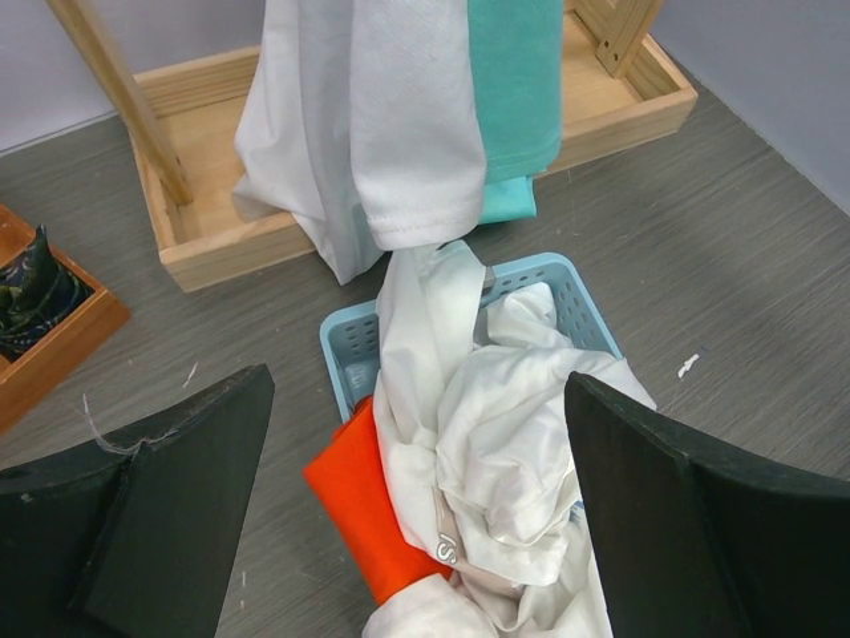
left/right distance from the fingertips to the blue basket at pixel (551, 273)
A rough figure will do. 11 cm to the right
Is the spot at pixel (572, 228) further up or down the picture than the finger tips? up
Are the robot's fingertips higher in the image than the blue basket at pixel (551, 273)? no
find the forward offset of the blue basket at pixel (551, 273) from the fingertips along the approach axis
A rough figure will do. 22 cm
